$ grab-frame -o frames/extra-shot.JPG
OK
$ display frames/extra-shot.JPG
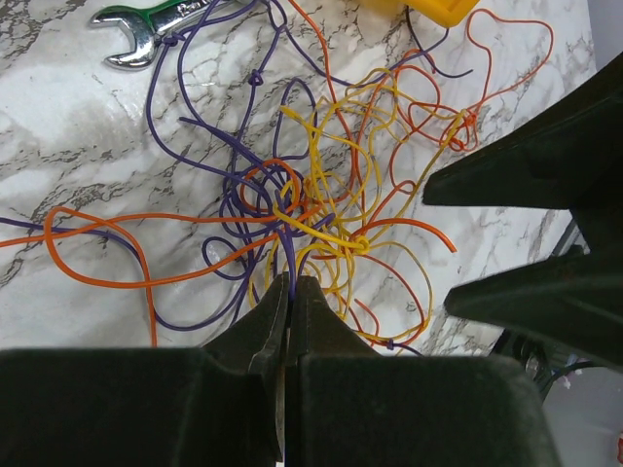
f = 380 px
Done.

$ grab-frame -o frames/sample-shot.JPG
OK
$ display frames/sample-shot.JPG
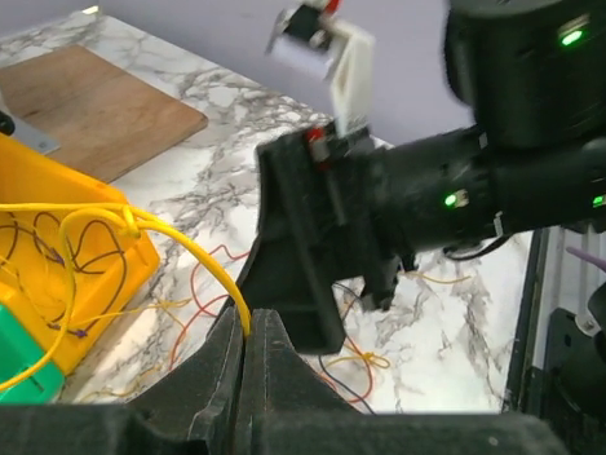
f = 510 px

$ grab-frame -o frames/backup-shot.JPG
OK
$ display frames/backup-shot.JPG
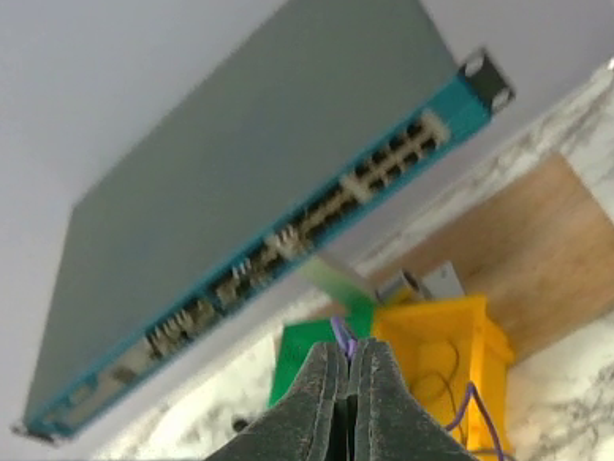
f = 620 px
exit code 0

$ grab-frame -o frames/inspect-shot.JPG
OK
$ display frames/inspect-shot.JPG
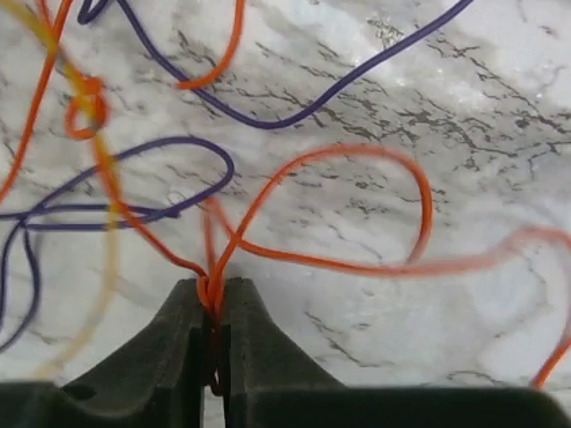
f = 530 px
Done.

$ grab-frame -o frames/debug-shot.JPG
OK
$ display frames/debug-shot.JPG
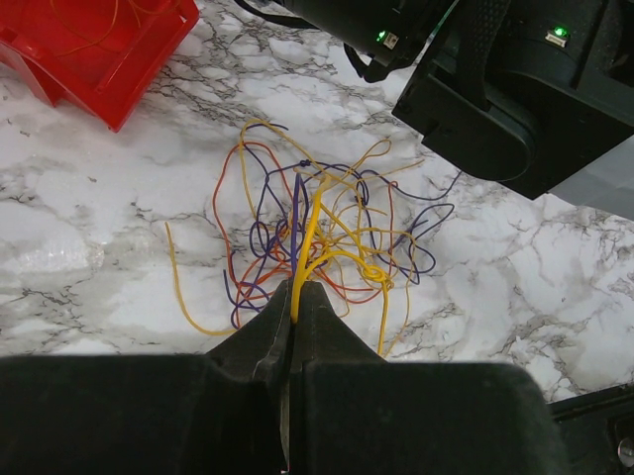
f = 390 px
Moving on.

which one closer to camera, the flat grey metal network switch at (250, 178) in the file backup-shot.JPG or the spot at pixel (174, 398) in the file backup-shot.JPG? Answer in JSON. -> {"value": "flat grey metal network switch at (250, 178) in the file backup-shot.JPG"}
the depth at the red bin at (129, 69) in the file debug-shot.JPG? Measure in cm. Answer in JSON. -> {"value_cm": 26.9}
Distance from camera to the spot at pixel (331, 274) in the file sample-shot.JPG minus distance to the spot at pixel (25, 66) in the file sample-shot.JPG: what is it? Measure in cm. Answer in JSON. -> {"value_cm": -35.9}
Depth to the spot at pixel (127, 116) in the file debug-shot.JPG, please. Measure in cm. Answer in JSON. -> {"value_cm": 27.6}
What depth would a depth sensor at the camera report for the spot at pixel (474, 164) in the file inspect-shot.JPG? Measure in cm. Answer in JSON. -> {"value_cm": 14.8}
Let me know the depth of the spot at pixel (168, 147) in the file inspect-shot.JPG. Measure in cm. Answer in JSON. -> {"value_cm": 14.2}
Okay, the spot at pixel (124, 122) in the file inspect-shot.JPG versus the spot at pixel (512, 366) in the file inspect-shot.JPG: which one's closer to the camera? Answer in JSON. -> {"value": "spot at pixel (124, 122) in the file inspect-shot.JPG"}
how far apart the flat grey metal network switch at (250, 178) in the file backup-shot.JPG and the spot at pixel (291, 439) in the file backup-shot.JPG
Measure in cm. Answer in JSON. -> {"value_cm": 39.5}
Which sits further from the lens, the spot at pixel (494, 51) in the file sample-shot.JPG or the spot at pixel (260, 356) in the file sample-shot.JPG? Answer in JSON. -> {"value": "spot at pixel (494, 51) in the file sample-shot.JPG"}
